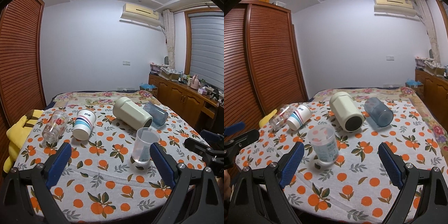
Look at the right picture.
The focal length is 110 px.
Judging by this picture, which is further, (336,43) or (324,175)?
(336,43)

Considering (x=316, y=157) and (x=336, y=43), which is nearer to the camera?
(x=316, y=157)

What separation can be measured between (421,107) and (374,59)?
1453mm

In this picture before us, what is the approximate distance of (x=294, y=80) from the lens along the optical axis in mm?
1244

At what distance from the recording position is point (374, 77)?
2022 mm

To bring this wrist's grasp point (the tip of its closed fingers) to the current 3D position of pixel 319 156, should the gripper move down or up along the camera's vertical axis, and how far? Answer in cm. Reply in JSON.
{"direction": "down", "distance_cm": 5.7}

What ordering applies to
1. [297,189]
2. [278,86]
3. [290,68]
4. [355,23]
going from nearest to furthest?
[297,189]
[278,86]
[290,68]
[355,23]

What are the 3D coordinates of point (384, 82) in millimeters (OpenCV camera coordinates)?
(1023, -628, 2028)

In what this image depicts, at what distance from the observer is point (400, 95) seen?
1.109 meters

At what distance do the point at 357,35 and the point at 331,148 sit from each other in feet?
7.195

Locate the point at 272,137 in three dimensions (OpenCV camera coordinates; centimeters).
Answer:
(-24.2, 9.4, 34.3)

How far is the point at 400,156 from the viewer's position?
202 mm

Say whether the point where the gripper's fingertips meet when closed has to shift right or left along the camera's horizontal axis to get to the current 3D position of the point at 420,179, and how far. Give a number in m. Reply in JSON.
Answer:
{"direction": "right", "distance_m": 0.057}

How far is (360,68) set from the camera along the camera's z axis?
200.3cm

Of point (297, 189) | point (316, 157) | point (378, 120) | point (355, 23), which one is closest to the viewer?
point (297, 189)

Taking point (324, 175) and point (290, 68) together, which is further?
point (290, 68)

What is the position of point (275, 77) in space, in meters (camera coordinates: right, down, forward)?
(-0.628, -0.356, 0.925)

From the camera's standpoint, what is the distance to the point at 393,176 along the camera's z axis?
67 millimetres

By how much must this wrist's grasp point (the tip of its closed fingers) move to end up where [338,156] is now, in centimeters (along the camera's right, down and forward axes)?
(-0.3, 6.7, 11.1)

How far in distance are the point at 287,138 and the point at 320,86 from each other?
7.278ft

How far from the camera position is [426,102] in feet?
4.347

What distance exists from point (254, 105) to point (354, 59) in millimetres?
1908

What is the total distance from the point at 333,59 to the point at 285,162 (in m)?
2.267

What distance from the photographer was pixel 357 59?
1.932 meters

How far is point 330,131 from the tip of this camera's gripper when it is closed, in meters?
0.083

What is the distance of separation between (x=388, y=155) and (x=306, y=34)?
2.579 metres

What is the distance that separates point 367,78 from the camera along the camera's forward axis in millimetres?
2076
